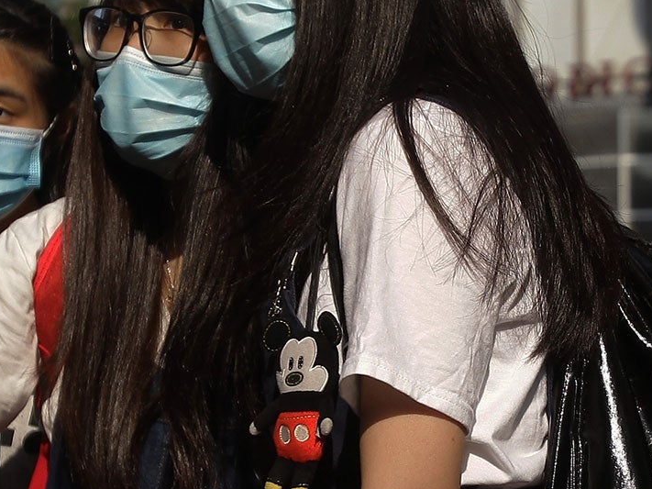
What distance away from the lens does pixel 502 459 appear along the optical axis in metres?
1.83

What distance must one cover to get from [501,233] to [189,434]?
562mm

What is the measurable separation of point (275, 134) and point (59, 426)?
1.83 feet

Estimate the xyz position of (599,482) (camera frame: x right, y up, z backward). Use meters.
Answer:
(0.28, -0.24, -1.80)

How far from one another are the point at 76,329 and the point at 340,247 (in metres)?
0.56

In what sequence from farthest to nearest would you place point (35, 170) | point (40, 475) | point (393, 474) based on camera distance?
1. point (35, 170)
2. point (40, 475)
3. point (393, 474)

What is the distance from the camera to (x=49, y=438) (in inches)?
94.2

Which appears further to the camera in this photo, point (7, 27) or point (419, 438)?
point (7, 27)

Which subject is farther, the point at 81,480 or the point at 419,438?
the point at 81,480

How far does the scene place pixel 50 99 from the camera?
3.25 m

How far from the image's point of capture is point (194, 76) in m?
2.53

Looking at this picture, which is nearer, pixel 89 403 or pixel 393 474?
pixel 393 474

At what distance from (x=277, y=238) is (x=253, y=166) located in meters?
0.11

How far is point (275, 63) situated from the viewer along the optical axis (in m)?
2.14

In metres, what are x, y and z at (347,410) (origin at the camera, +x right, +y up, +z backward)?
(0.02, -0.18, -1.84)

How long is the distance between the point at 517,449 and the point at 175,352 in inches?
19.7

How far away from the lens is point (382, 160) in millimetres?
1826

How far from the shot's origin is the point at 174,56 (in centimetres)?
254

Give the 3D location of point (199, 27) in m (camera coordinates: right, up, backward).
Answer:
(-0.18, 0.32, -2.53)

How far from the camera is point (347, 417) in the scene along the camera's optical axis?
6.05ft

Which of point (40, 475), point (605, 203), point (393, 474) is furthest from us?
point (40, 475)

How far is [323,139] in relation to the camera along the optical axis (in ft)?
6.28

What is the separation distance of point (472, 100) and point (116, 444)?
2.21ft
